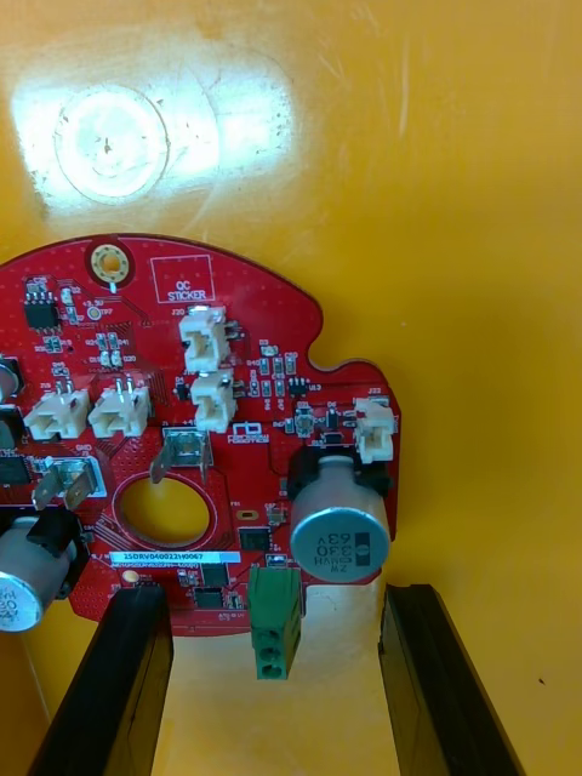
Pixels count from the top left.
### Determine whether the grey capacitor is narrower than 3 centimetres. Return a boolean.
true

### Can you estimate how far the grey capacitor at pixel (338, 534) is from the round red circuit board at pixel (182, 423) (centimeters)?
3.3

